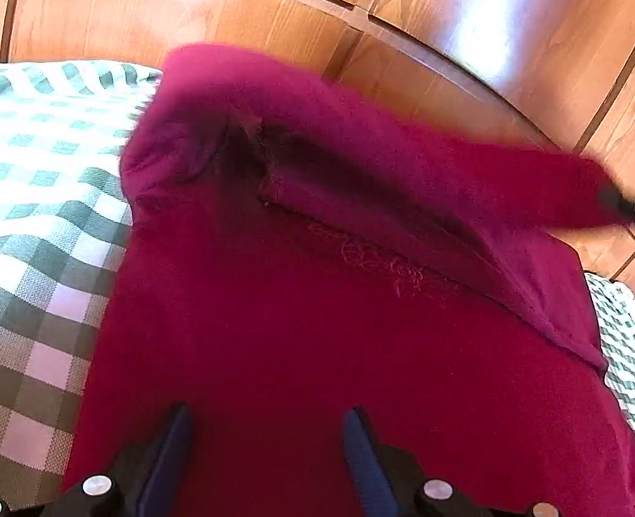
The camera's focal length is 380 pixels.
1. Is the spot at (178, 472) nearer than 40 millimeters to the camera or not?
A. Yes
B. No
B.
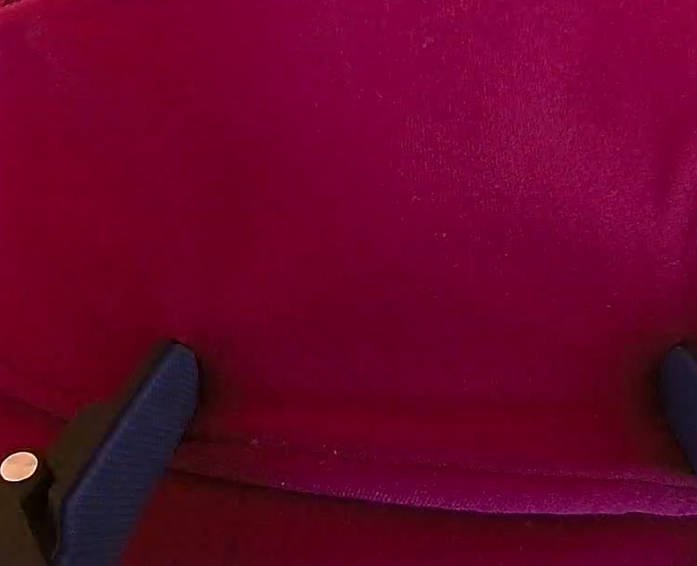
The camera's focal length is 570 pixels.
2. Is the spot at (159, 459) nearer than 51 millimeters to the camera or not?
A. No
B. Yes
A.
